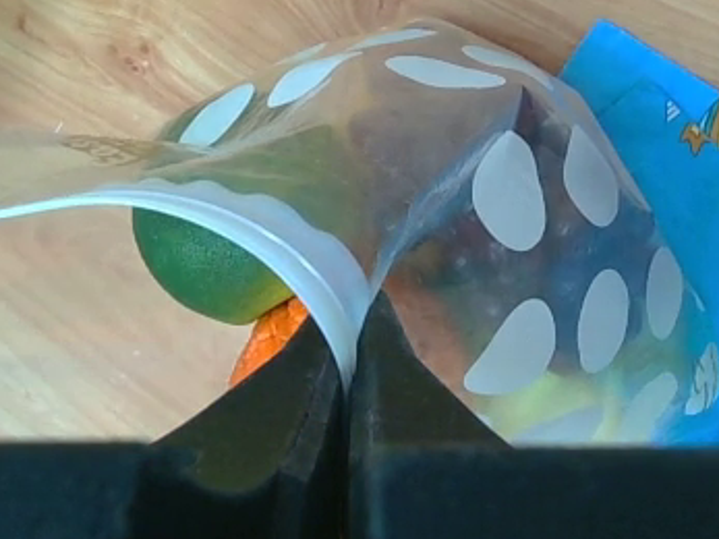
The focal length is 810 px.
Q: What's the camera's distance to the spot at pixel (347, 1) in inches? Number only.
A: 14.8
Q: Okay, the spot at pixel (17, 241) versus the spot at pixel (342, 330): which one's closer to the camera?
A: spot at pixel (342, 330)
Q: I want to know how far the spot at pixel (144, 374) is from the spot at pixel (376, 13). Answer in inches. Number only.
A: 8.7
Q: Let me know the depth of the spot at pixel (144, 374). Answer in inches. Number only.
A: 17.0
